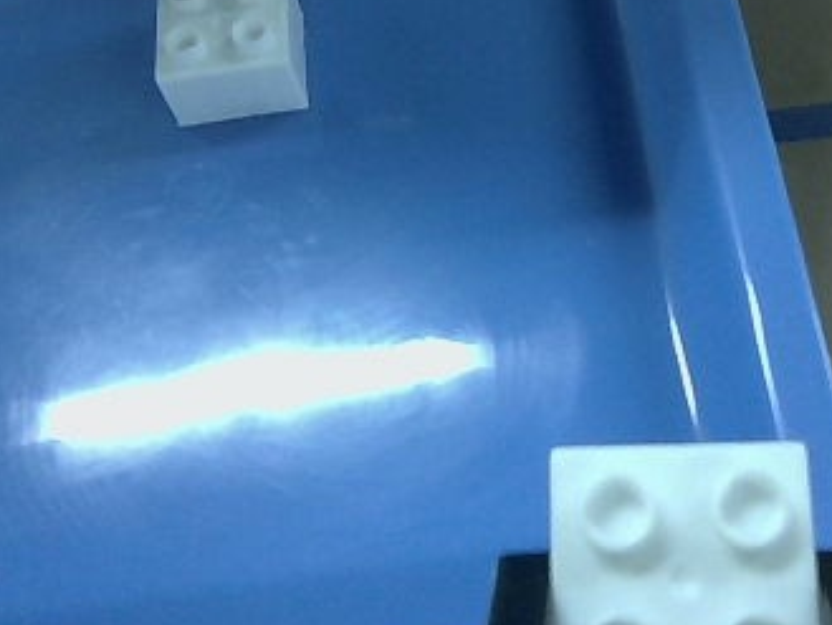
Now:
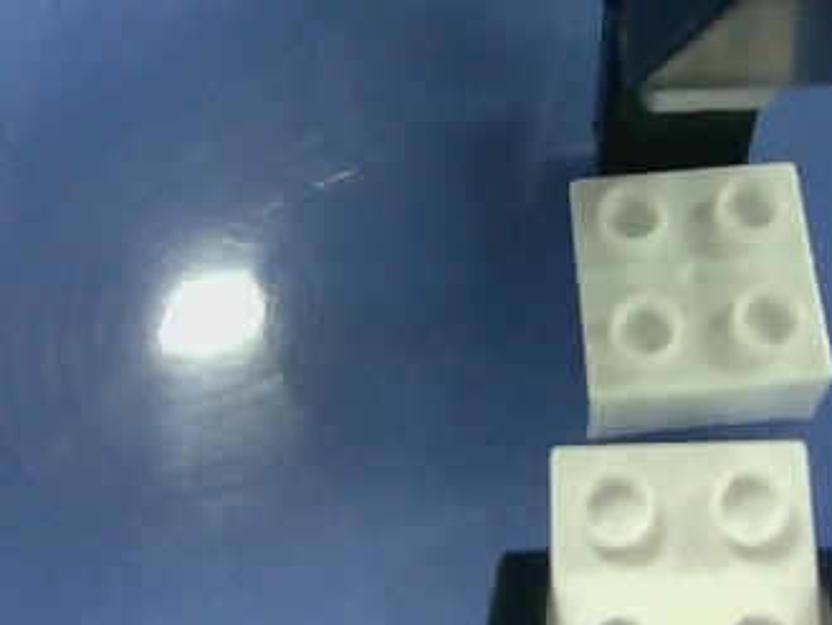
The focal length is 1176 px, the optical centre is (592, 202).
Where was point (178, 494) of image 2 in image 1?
out of view
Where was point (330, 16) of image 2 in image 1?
out of view
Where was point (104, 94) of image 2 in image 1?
out of view
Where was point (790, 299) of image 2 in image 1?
[263, 25]
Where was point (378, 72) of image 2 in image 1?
out of view
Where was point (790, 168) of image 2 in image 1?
out of view
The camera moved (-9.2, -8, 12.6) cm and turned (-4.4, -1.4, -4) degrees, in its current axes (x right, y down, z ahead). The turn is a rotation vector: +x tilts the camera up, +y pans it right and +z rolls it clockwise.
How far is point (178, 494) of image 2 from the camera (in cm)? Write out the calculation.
Match in image 1: out of view, so can't triangulate
Depth ≈ 16.4 cm
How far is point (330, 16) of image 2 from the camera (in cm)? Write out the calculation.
Match in image 1: out of view, so can't triangulate
Depth ≈ 19.9 cm
